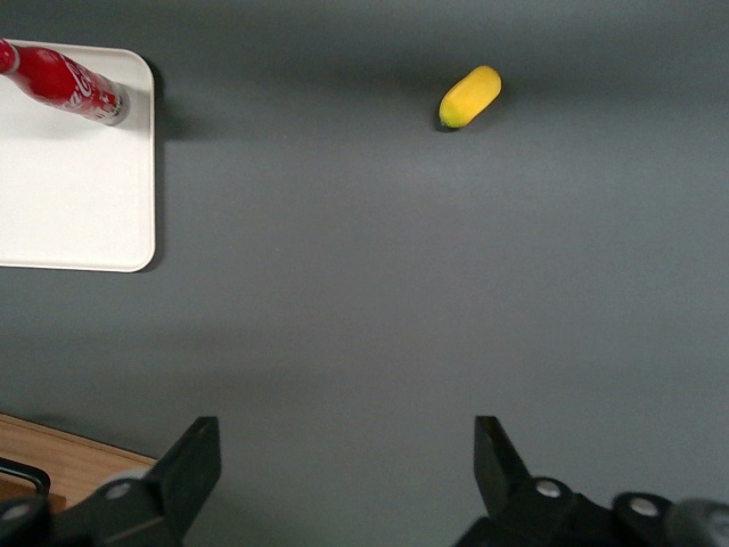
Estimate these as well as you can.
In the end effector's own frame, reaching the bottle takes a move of 28.7 cm left, 20.2 cm up and 27.2 cm forward.
